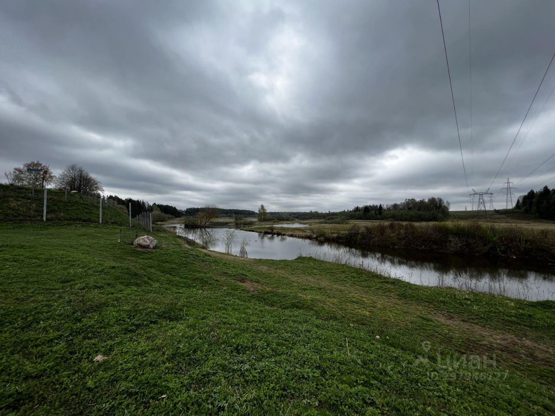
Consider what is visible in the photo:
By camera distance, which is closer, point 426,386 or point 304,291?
point 426,386

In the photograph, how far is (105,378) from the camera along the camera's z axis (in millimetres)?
2617

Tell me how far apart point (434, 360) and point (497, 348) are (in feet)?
10.8

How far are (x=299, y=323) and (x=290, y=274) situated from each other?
7.89 metres

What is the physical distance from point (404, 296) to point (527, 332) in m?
3.94

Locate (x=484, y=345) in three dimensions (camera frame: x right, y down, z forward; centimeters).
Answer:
(612, 406, 584)

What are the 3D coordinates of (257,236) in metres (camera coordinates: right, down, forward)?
(-4.51, 6.50, 45.34)

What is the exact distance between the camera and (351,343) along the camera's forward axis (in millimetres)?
4574

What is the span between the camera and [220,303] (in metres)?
6.17

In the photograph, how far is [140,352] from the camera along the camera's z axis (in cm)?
322

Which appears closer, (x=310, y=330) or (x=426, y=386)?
(x=426, y=386)

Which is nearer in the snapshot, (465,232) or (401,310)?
(401,310)

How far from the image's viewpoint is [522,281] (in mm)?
14672

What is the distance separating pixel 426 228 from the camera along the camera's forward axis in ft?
91.0

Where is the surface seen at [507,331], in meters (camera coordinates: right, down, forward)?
(8.01, 4.30, 6.89)

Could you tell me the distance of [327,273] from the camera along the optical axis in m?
14.1

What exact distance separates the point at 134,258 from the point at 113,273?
3.51m

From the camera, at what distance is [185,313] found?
197 inches

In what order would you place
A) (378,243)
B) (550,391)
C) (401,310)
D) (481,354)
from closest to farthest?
(550,391)
(481,354)
(401,310)
(378,243)

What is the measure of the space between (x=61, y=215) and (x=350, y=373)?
87.6ft

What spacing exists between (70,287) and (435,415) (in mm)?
7844

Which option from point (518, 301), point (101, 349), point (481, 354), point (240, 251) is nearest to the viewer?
point (101, 349)

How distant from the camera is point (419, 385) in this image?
328cm
